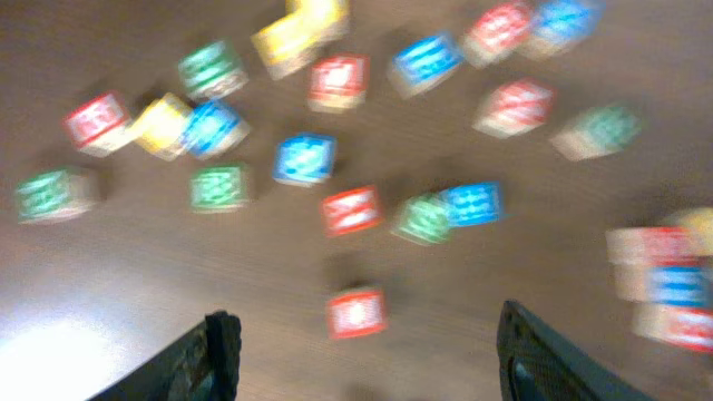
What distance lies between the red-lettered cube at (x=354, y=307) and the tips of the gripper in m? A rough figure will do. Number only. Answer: 0.19
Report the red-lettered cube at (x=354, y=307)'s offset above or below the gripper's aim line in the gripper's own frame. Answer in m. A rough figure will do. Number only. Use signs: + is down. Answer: 0.12
